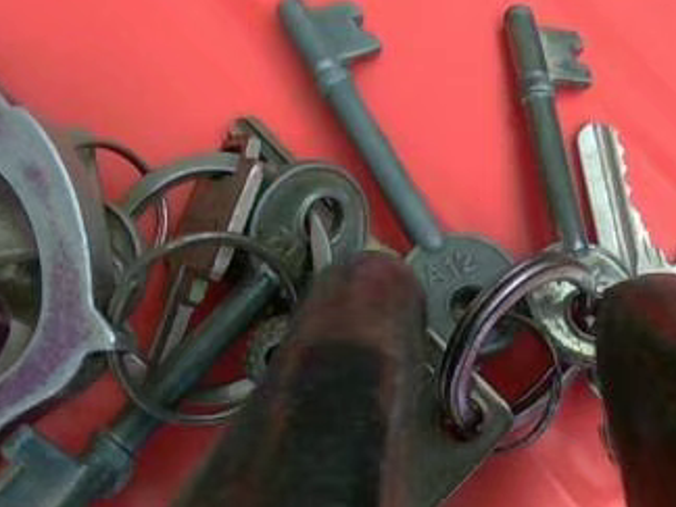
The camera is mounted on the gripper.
(1) Which is the far one, the spot at x=620, y=357 or the spot at x=268, y=172?
Solution: spot at x=268, y=172
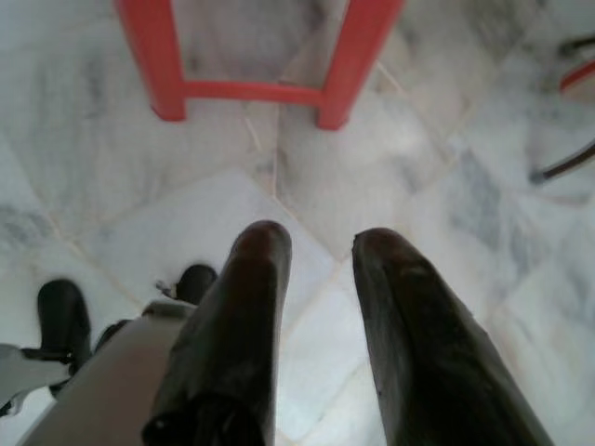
(2) Which is the far one, the spot at x=68, y=296 or the spot at x=458, y=98?
Solution: spot at x=458, y=98
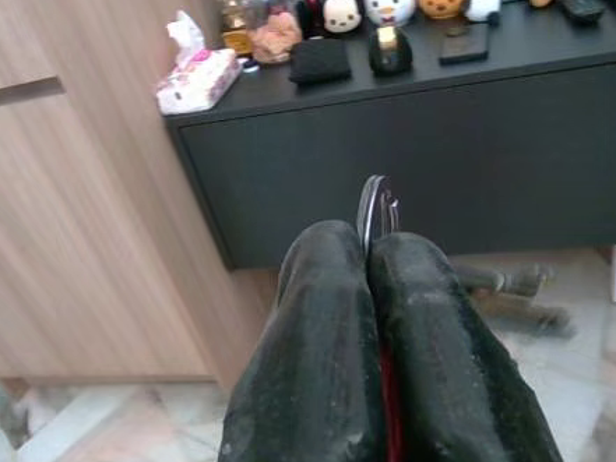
(3) Which is the far one, the spot at x=155, y=422 or the spot at x=162, y=145?
Solution: spot at x=155, y=422
